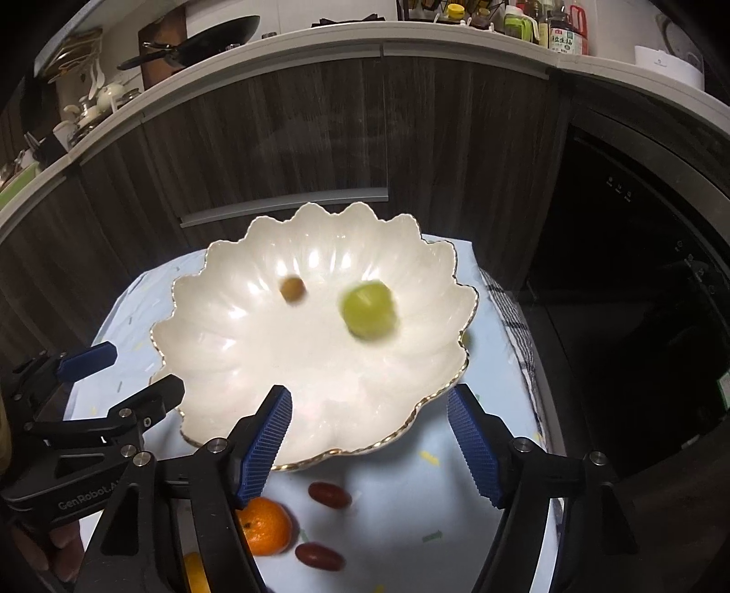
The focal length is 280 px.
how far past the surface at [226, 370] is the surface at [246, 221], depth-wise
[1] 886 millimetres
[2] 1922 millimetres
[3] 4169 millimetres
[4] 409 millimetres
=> 4
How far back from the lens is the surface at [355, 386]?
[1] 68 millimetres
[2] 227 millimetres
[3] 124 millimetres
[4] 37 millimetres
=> 2
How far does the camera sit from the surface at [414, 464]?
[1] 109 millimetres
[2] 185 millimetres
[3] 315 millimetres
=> 2
